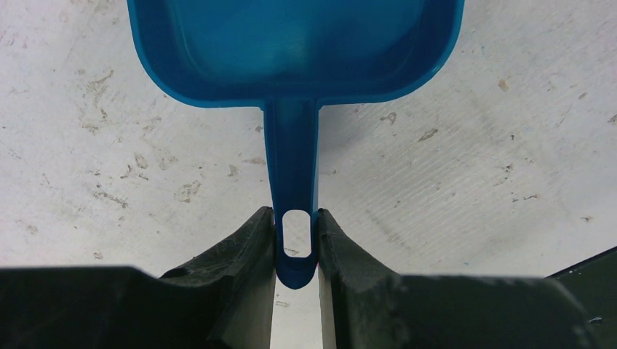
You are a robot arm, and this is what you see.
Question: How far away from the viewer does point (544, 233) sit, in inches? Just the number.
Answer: 8.1

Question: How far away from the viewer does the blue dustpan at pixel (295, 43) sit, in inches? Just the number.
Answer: 5.2

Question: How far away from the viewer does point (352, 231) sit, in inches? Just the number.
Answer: 8.3

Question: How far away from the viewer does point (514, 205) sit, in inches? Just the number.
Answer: 7.7

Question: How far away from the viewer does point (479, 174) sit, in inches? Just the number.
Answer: 7.3

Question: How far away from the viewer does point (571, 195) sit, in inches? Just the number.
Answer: 7.5

